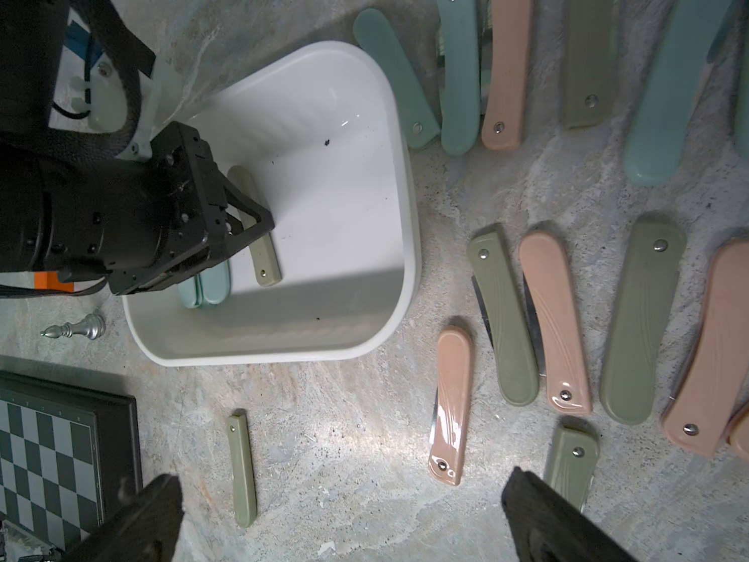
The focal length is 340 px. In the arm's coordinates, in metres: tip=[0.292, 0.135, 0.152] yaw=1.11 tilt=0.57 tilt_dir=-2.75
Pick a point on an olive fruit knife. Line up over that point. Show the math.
Olive fruit knife: at (265, 264)
Going straight down, the gripper lands at: (434, 357)
Gap right in the image ≈ -0.134 m
Gap up in the image ≈ 0.057 m
Image right, in the arm's axes = (cos(yaw), sin(yaw)) = (cos(1.11), sin(1.11)) = (0.445, 0.896)
Image up, in the arm's axes = (-sin(yaw), cos(yaw)) = (-0.896, 0.445)
Move = gap right × image right + gap up × image up = -0.134 × (0.445, 0.896) + 0.057 × (-0.896, 0.445) = (-0.111, -0.095) m
New position = tip + move = (0.292, 0.135) + (-0.111, -0.095) = (0.181, 0.040) m
Length of the move = √((-0.111)² + (-0.095)²) = 0.146 m
Lined up before moving (within 0.02 m)? 0.146 ≥ 0.02, so no
